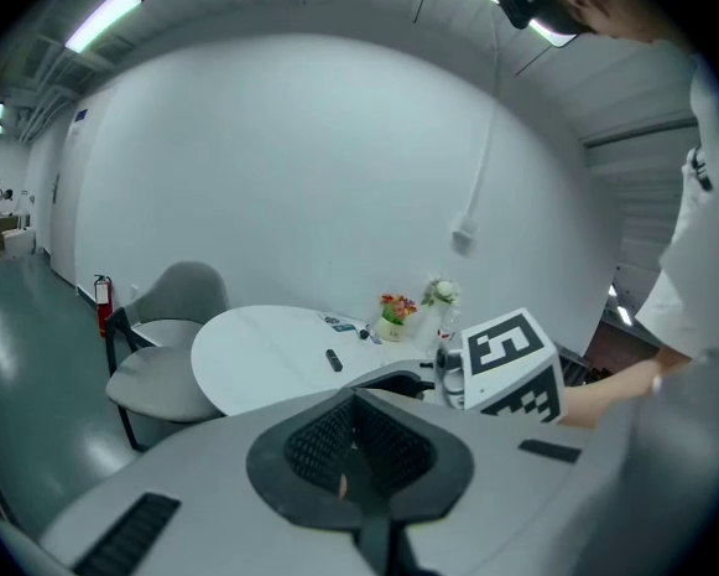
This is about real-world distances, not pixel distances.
Point column 499, row 397 and point column 369, row 237 sit about 0.777 m from each other.
Seen from the camera, point column 499, row 397 lies at a depth of 0.083 m.
Of point column 442, row 340 and point column 342, row 349, the one with the larger depth is point column 442, row 340.
The straight-line distance between point column 442, row 340 and point column 206, row 382 is 0.769 m.
